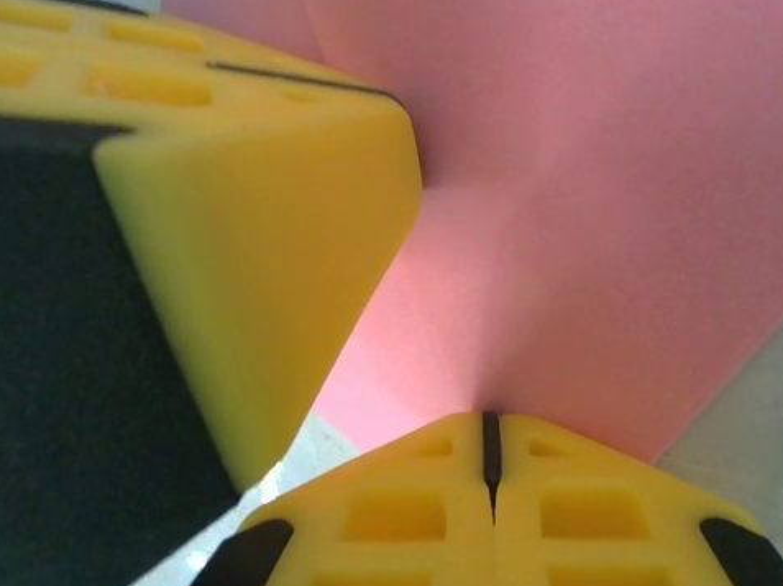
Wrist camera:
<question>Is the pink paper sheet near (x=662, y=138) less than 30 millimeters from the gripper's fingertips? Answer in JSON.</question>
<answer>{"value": false}</answer>
